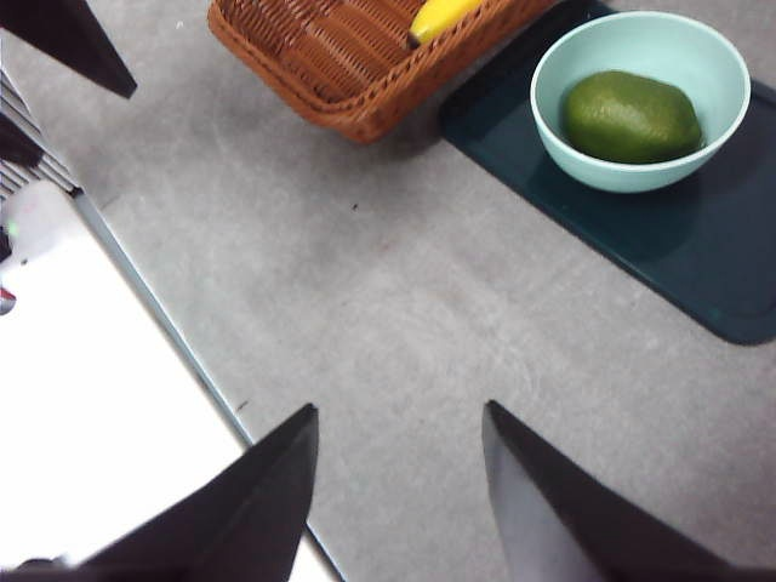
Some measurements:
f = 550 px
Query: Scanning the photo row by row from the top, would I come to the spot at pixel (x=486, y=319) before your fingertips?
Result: Yes.
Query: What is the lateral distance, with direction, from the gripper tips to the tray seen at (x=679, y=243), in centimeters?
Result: Centering the tool tip on the tray seen at (x=679, y=243) calls for a sideways translation of 17.1 cm to the right.
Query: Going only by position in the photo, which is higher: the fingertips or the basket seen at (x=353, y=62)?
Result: The basket seen at (x=353, y=62) is higher in the photo.
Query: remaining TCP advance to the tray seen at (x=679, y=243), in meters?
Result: In the gripper's forward direction, the gap from the tips to the tray seen at (x=679, y=243) measures 0.217 m.
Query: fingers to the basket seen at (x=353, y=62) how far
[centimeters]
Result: From the fingertips, the distance to the basket seen at (x=353, y=62) comes to 39.3 cm.
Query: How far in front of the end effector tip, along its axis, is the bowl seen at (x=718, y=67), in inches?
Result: Looking down the gripper's axis, the fingertips are behind the bowl seen at (x=718, y=67) by 9.7 in.
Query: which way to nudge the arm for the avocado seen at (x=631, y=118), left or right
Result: In the photo, the avocado seen at (x=631, y=118) is found to the right of the gripper.
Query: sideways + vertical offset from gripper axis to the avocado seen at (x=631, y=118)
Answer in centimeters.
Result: The sideways and vertical offset from the gripper's axis to the avocado seen at (x=631, y=118) is 13.7 cm to the right and 4.9 cm up.
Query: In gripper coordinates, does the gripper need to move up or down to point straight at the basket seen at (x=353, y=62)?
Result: For pointing at the basket seen at (x=353, y=62), the required vertical shift in the end effector's frame is up.
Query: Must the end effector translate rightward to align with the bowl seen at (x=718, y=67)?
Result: yes
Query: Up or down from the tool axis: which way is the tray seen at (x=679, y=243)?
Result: In the end effector's frame, the vertical direction toward the tray seen at (x=679, y=243) is down.
